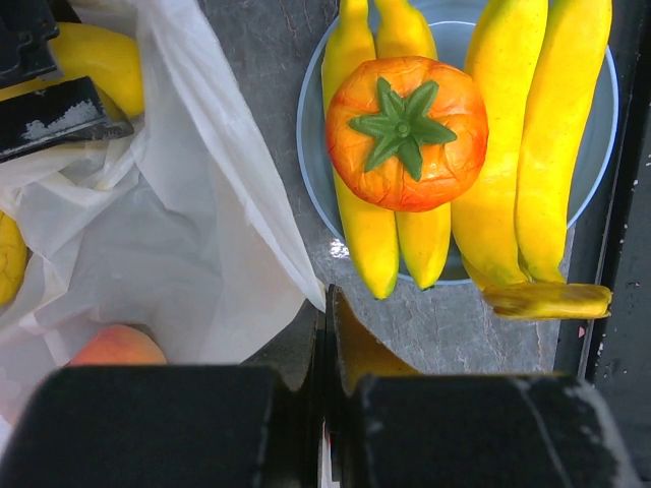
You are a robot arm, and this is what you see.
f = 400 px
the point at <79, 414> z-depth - 3 centimeters
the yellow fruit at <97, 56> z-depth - 20 centimeters
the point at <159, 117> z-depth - 24 centimeters
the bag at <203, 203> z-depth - 27 centimeters
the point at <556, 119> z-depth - 22 centimeters
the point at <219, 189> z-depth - 26 centimeters
